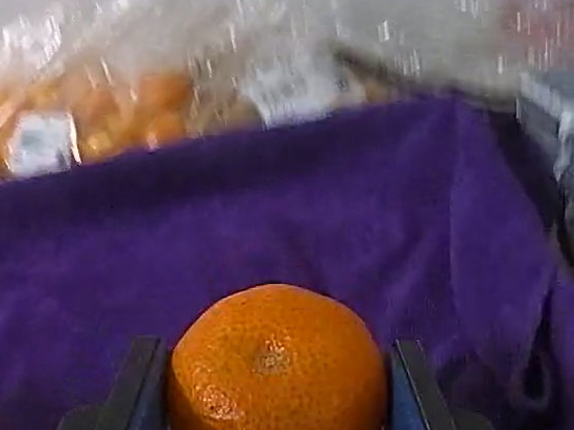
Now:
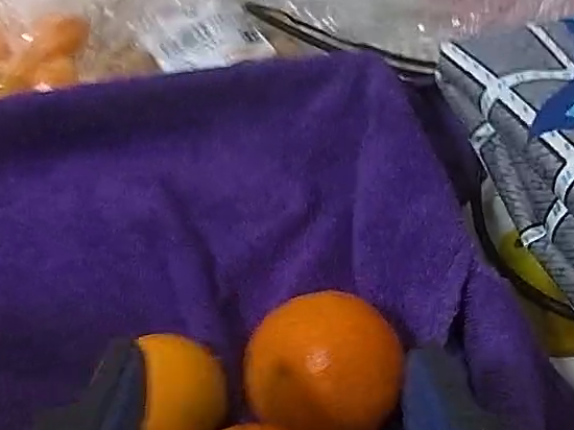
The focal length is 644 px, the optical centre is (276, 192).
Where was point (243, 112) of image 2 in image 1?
[343, 155]
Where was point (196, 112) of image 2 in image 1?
[300, 157]
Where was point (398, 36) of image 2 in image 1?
[480, 74]
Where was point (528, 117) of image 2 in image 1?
out of view
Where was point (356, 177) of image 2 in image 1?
[450, 208]
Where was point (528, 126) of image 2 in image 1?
out of view
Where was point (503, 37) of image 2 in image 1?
out of view
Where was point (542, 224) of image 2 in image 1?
out of view
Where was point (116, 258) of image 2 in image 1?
hidden
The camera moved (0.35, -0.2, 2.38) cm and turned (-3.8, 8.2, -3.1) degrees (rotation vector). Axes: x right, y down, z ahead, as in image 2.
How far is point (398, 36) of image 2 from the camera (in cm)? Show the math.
In image 1: (480, 74)
Lens distortion: too large to triangulate
Depth ≈ 28.7 cm
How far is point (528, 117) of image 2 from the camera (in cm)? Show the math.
In image 1: out of view, so can't triangulate
Depth ≈ 19.1 cm
